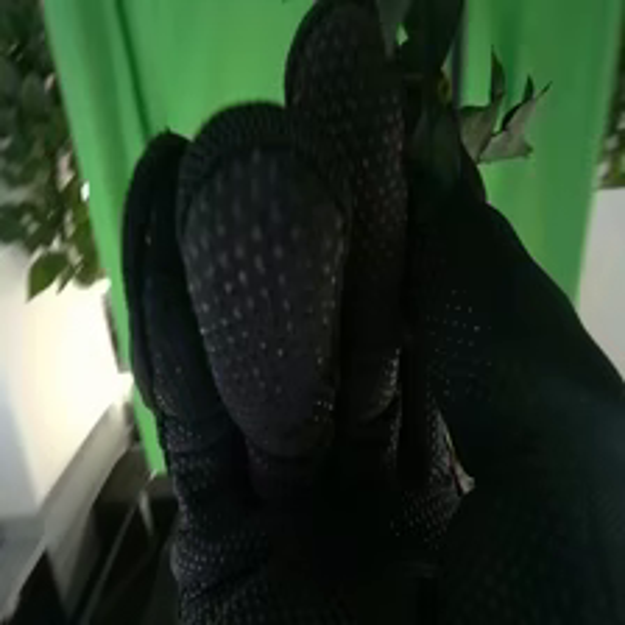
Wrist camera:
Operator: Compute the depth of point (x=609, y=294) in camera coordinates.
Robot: 271.2 cm
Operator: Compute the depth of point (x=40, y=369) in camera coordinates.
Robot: 249.2 cm
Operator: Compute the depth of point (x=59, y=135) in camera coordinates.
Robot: 234.3 cm
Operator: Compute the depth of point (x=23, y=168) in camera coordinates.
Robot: 228.2 cm
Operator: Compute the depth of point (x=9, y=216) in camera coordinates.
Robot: 228.6 cm
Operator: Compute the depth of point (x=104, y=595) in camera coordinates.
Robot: 248.0 cm
